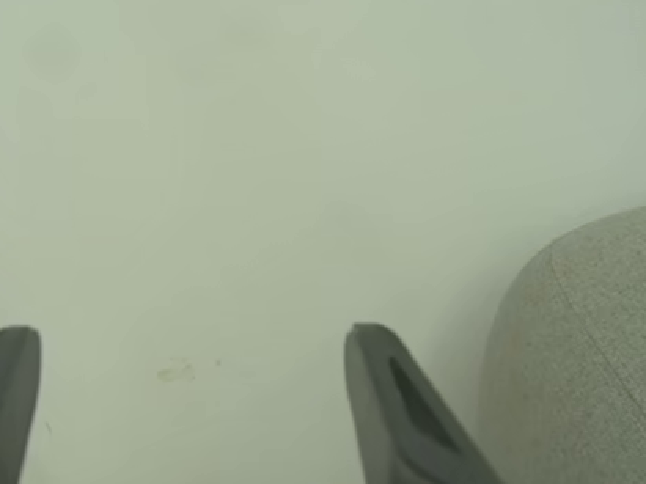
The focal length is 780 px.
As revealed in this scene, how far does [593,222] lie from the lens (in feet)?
1.747

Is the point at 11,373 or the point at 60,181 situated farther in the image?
the point at 60,181

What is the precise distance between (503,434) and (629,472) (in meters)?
0.150

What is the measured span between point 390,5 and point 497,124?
0.362ft

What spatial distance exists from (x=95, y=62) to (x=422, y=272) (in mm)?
286

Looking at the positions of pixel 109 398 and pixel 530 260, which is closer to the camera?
pixel 530 260

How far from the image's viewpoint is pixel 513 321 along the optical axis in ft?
1.673

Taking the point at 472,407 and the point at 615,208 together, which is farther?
the point at 472,407

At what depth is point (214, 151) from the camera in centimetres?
56.1

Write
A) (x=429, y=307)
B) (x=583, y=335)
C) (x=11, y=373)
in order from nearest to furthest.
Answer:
(x=11, y=373) < (x=583, y=335) < (x=429, y=307)

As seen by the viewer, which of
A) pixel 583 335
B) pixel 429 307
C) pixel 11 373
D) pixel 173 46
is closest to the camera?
pixel 11 373

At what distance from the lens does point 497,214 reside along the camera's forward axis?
1.925 ft

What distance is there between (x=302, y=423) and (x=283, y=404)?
27 millimetres

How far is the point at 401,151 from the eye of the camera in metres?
0.565

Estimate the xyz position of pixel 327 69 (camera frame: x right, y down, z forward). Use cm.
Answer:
(0.2, -11.5, 53.9)

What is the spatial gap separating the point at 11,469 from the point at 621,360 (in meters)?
0.350

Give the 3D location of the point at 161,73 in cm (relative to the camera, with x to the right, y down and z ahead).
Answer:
(-11.2, -11.7, 53.6)

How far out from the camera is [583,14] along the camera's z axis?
0.529 metres

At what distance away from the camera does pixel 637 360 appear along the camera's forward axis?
1.246ft

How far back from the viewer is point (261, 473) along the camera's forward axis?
0.696 meters

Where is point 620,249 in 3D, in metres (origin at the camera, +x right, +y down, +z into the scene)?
(0.168, 0.005, 0.466)

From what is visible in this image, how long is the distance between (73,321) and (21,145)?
15.2 centimetres

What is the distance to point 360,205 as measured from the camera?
58.2 centimetres
